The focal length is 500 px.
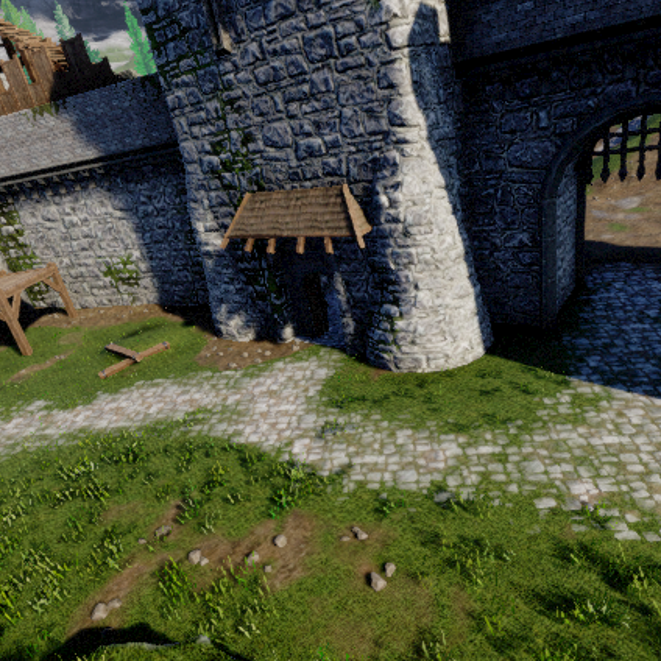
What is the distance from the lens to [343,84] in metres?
13.9

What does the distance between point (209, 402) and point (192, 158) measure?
9.14m

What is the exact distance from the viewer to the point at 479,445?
1205cm

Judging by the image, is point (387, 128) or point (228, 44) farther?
point (228, 44)

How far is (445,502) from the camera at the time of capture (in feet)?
34.7

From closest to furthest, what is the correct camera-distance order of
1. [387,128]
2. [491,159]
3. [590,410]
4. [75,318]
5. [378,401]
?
1. [590,410]
2. [387,128]
3. [378,401]
4. [491,159]
5. [75,318]

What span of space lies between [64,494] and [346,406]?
8.08m

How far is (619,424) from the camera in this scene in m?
11.8

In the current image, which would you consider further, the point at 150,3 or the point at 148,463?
the point at 150,3

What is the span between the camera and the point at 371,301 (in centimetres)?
1657

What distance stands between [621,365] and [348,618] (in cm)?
1032

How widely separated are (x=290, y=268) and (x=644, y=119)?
1229cm

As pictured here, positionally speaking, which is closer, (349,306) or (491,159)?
(491,159)

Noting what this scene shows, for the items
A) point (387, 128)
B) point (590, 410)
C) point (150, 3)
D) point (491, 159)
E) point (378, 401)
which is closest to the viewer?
point (590, 410)

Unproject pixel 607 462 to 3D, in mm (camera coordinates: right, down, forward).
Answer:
(5984, 2856, 10755)

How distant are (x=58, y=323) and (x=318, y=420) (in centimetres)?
1855

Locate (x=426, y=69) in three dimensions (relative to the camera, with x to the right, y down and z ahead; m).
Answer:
(2.51, -6.83, 13.21)

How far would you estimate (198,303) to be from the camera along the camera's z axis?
2501 centimetres

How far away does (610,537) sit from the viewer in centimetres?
906

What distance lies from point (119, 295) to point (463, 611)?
78.3 ft

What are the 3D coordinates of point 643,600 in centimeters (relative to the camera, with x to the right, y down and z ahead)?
(499, 432, 790)

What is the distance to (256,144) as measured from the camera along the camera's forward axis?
54.4ft

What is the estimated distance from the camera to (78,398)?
18.7m
